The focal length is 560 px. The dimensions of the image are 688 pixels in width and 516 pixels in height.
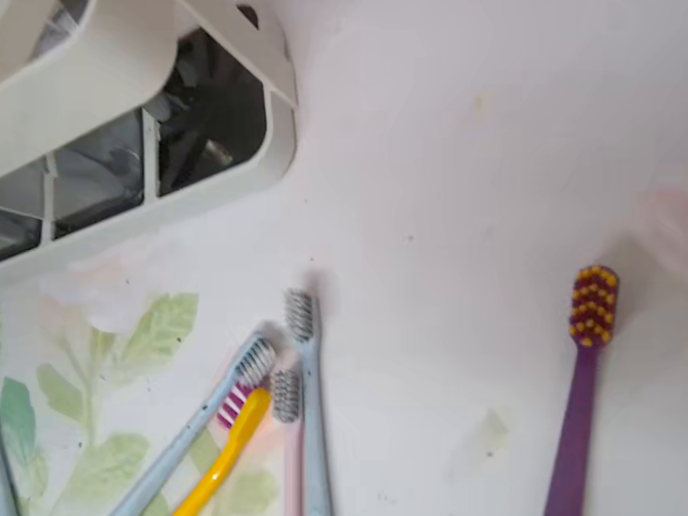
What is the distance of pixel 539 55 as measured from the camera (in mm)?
222

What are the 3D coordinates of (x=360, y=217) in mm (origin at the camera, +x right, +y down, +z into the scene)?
(5, -15, 240)

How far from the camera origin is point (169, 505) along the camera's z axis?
0.827ft

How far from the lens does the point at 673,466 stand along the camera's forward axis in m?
0.179

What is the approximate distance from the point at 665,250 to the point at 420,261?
0.081 m

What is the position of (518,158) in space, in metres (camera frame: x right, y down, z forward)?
(0.063, -0.033, 0.218)

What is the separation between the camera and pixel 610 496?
184 millimetres

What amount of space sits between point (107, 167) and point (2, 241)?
0.094 meters

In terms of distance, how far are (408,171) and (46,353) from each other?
8.88 inches

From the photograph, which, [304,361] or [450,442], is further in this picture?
[304,361]

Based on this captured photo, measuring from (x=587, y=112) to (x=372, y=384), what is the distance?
0.398ft

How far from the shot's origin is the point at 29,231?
303 millimetres

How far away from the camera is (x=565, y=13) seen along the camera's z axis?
222mm

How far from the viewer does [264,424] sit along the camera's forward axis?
240 mm

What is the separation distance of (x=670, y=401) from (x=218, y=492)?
17.7 centimetres

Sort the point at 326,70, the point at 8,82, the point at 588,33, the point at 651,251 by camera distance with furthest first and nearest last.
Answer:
the point at 326,70 > the point at 588,33 > the point at 651,251 > the point at 8,82

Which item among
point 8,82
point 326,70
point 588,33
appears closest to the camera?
point 8,82

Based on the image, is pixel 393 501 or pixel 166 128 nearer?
pixel 393 501

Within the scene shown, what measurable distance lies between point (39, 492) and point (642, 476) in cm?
28.8

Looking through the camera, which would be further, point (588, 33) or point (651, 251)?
point (588, 33)

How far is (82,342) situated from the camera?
0.971 feet

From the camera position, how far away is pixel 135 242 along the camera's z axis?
11.52 inches

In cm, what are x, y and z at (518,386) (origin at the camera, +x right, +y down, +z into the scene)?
(6.0, 4.3, 20.2)
